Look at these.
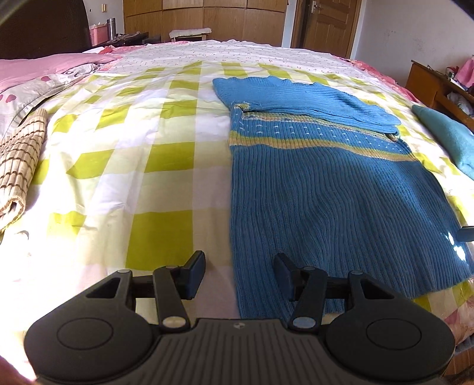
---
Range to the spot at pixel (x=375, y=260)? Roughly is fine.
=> 6 inches
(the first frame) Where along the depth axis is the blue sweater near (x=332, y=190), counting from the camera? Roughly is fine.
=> 8 inches
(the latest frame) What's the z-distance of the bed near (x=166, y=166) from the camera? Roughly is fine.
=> 9 inches
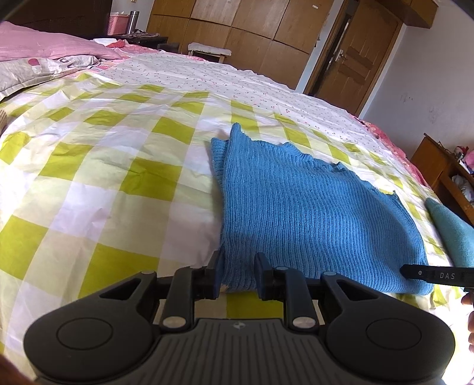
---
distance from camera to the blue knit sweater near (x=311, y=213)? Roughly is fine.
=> 9 inches
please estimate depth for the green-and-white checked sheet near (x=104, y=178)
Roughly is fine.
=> 7 inches
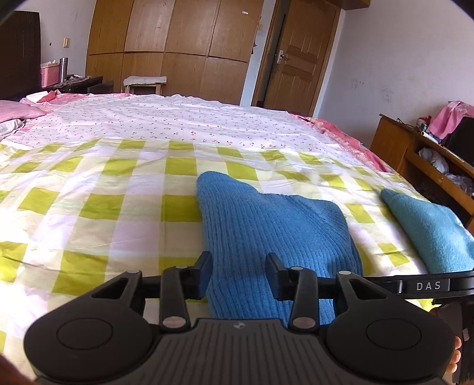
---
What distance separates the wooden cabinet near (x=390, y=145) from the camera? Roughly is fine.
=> 48 inches
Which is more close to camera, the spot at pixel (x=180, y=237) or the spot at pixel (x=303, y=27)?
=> the spot at pixel (x=180, y=237)
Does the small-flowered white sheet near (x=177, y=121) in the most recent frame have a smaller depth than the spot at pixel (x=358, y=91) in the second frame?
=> yes
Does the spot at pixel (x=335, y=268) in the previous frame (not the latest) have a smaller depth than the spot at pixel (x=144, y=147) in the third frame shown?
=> yes
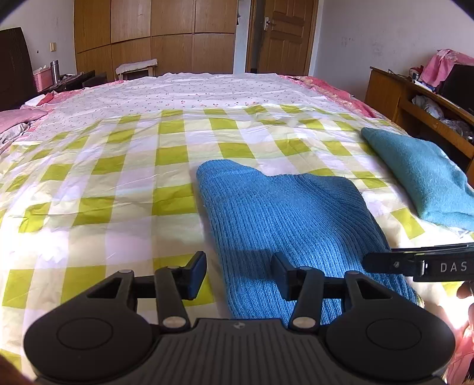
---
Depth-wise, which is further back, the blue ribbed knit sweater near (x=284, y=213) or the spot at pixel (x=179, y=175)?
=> the spot at pixel (x=179, y=175)
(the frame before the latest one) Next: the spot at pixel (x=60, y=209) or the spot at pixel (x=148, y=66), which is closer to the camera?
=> the spot at pixel (x=60, y=209)
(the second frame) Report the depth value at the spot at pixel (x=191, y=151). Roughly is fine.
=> 10 inches
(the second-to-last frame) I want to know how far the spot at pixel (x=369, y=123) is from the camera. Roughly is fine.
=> 76 inches
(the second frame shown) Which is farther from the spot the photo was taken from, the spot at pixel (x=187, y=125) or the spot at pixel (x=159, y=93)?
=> the spot at pixel (x=159, y=93)
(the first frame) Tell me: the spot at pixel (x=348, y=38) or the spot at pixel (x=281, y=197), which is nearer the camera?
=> the spot at pixel (x=281, y=197)
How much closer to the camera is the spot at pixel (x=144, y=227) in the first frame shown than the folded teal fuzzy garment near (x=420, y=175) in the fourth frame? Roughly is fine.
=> 4 inches
